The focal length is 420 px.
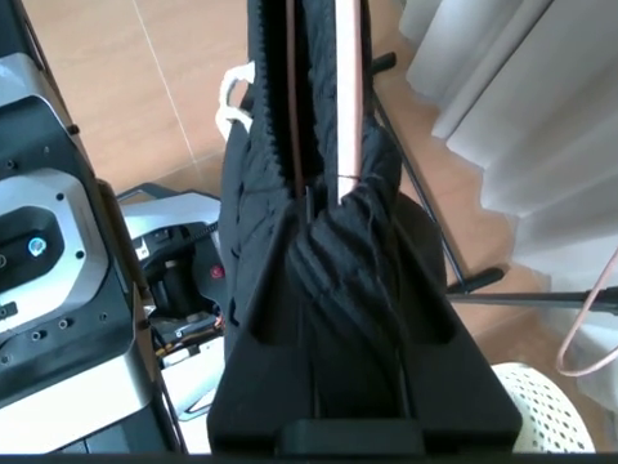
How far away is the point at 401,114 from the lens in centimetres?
134.1

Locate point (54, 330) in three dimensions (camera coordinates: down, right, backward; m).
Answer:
(0.090, -0.233, -0.370)

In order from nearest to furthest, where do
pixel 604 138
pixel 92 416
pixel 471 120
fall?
pixel 92 416 < pixel 604 138 < pixel 471 120

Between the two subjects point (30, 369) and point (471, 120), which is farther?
point (471, 120)

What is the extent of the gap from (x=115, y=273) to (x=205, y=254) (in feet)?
2.05

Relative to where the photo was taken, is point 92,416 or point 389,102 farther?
point 389,102

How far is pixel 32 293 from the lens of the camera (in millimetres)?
365

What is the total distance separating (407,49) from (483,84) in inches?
18.07

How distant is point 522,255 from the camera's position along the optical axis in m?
1.24

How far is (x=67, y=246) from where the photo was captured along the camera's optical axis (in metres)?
0.37

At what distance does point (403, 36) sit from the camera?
1.40 m

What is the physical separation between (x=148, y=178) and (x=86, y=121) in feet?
0.93

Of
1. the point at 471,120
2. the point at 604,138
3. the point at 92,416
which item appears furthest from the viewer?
the point at 471,120

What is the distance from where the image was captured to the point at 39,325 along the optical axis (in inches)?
14.59

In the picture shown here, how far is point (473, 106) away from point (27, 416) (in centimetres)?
112.1

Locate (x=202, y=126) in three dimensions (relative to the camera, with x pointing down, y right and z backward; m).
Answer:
(-0.329, -0.334, -1.282)

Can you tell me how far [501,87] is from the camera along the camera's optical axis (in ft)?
3.18

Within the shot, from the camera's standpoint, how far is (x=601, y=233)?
923 mm

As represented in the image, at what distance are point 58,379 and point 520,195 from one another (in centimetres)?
118.2

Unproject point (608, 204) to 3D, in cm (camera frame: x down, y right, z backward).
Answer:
(-6.2, 66.3, -91.0)

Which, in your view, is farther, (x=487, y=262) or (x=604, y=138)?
(x=487, y=262)

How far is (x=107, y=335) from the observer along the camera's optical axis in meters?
0.37

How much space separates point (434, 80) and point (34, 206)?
1.19m
